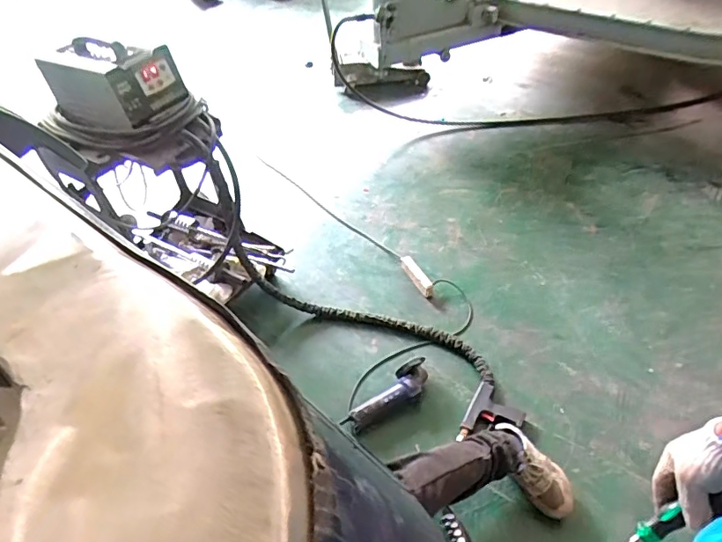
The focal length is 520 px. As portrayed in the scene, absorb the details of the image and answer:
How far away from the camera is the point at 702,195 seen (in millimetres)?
2158

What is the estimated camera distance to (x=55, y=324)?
0.146 metres

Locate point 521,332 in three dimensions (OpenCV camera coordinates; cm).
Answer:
(54.1, 20.6, 173.9)

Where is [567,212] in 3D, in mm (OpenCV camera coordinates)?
(866, -246, 2166)

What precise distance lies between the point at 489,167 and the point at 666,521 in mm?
1986

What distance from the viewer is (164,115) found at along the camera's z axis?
135.9cm

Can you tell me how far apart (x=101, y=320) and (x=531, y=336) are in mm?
1714

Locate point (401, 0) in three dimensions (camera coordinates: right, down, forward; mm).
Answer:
(159, -1077, 2053)

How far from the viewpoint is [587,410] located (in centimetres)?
151.4

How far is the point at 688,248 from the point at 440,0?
1.505m

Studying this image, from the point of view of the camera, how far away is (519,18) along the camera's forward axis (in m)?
2.288

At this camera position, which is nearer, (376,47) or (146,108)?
(146,108)

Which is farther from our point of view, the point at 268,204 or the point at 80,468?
the point at 268,204

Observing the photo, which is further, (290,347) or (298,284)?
(298,284)

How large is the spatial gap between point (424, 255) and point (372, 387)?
1.953 ft

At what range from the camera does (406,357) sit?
5.497 feet

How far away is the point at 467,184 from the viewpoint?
2.311 m

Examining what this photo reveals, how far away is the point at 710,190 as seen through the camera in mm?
2173

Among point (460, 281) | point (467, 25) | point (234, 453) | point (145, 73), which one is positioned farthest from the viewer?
point (467, 25)

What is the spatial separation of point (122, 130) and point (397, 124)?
4.879 feet

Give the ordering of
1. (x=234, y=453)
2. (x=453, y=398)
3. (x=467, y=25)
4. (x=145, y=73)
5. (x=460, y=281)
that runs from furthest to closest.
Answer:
(x=467, y=25)
(x=460, y=281)
(x=453, y=398)
(x=145, y=73)
(x=234, y=453)

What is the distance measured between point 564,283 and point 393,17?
1271mm

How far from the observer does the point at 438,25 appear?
2.262 metres
